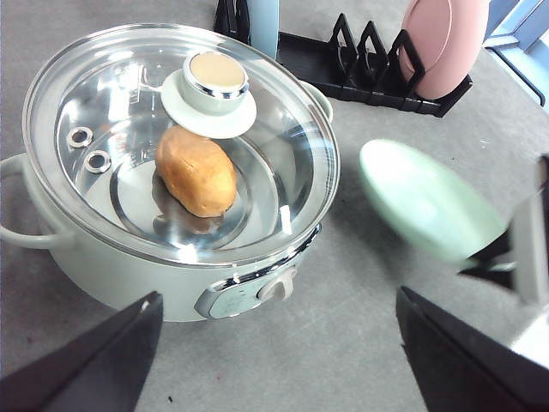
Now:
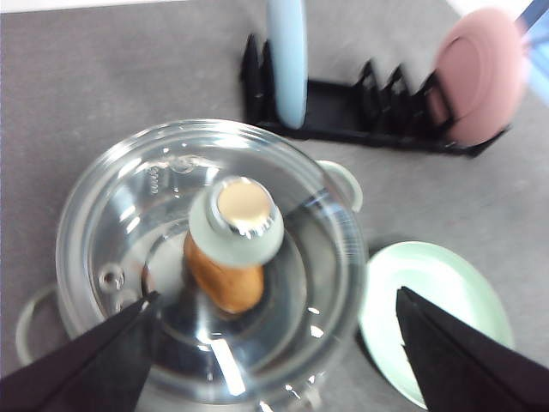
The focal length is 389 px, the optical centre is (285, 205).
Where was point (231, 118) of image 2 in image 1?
hidden
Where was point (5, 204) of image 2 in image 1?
out of view
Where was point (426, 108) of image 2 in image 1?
[396, 69]
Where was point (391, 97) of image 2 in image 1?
[362, 54]
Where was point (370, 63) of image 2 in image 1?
[342, 14]
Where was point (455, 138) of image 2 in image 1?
[423, 94]
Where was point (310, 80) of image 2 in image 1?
[283, 34]
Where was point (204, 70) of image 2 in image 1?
[178, 19]
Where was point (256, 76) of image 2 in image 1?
[230, 15]
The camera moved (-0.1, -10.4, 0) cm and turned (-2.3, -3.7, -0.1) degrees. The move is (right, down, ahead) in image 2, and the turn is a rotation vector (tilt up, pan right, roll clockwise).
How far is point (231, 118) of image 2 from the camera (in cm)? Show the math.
In image 1: hidden, so can't triangulate
Estimated depth ≈ 56.8 cm
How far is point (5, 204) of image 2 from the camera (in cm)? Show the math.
In image 1: out of view, so can't triangulate
Estimated depth ≈ 41.8 cm
